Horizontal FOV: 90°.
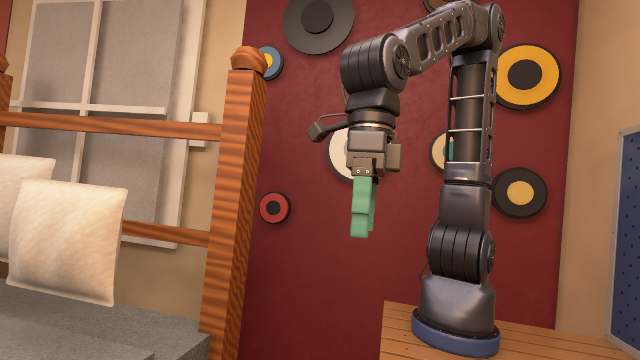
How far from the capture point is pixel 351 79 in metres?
0.444

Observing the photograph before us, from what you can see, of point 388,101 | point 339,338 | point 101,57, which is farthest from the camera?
point 101,57

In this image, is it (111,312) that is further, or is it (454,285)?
(111,312)

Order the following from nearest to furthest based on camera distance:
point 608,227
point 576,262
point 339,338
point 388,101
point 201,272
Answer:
point 388,101
point 608,227
point 576,262
point 339,338
point 201,272

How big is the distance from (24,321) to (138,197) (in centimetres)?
77.4

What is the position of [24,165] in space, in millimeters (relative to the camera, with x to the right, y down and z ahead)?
(-1024, -50, 1113)

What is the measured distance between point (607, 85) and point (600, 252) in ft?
2.093

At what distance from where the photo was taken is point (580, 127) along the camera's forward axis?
139.4 cm

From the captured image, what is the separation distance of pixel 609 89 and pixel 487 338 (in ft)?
3.738

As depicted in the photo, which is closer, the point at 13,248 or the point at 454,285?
the point at 454,285

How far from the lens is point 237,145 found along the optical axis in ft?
4.494

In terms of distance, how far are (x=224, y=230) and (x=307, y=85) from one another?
906 millimetres

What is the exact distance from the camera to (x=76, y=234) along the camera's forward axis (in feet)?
2.981

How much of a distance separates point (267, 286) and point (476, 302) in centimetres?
125.8

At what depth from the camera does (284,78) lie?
70.99 inches

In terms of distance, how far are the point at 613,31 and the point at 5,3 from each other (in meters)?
3.603

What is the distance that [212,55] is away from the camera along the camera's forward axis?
1.913 m

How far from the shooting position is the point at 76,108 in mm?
1923

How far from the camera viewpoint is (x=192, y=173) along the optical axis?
1.894 m

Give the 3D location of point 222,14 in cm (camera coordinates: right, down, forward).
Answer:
(-58.1, -98.6, 191.4)

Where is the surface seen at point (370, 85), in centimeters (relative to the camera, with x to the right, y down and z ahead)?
(6.8, -12.8, 43.4)

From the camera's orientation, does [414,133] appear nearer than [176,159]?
Yes

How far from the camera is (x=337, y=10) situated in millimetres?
1730
